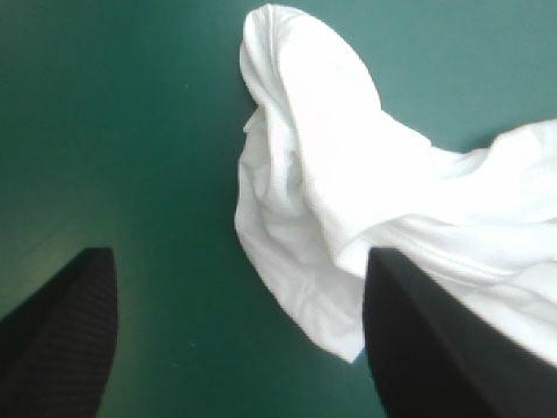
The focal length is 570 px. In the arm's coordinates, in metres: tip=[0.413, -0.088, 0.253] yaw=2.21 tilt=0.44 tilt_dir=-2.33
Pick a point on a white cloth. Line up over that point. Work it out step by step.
White cloth: pixel (506, 222)
Going straight down, the gripper lands at: (269, 223)
Offset right in the image ~ 0.109 m
Offset up in the image ~ -0.001 m
Image right, in the arm's axes = (cos(yaw), sin(yaw)) = (cos(2.21), sin(2.21)) = (-0.597, 0.803)
Image up, in the arm's axes = (-sin(yaw), cos(yaw)) = (-0.803, -0.597)
Move = offset right * image right + offset up * image up = 0.109 * (-0.597, 0.803) + (-0.001) * (-0.803, -0.597) = (-0.064, 0.088) m
Target = tip + move = (0.413, -0.088) + (-0.064, 0.088) = (0.349, 0.000) m
Distance to move = sqrt((-0.064)**2 + 0.088**2) = 0.109 m
Lined up to begin with (within 0.02 m)? 0.109 >= 0.02, so no
